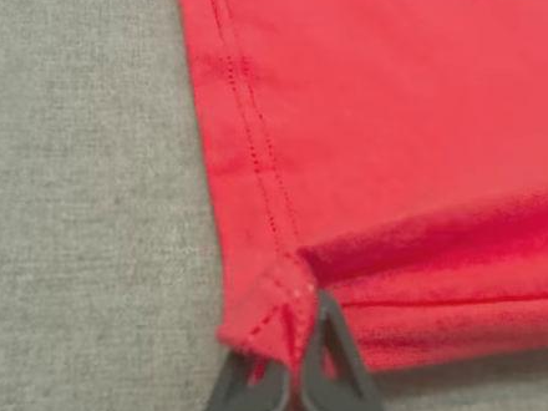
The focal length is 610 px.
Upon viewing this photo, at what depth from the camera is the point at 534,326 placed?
0.403 ft

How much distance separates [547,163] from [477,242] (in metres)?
0.038

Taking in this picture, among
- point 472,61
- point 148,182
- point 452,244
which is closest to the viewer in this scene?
point 452,244

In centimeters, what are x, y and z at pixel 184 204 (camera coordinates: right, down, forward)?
(-2.2, 0.0, 15.3)

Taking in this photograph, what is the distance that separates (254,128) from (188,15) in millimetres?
64

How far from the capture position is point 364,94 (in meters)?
0.185

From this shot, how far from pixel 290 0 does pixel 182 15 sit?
38 mm

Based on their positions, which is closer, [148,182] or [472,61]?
[148,182]

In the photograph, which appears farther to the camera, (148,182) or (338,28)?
(338,28)

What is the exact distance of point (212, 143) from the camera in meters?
0.163

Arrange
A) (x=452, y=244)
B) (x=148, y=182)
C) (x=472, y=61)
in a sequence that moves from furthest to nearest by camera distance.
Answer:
1. (x=472, y=61)
2. (x=148, y=182)
3. (x=452, y=244)

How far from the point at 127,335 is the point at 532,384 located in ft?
0.282

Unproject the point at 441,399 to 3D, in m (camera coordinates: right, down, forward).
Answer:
(0.035, 0.039, 0.120)

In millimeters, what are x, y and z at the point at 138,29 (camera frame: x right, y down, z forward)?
(-45, -60, 214)

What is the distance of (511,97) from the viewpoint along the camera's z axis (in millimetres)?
189

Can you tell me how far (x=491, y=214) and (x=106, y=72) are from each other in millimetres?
122

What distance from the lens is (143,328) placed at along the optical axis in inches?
4.96

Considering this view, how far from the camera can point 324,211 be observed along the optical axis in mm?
143

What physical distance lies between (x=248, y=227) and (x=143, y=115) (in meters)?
0.058

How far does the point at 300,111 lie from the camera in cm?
17.5

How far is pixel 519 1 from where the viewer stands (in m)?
0.239

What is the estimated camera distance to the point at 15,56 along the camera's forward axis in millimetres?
195
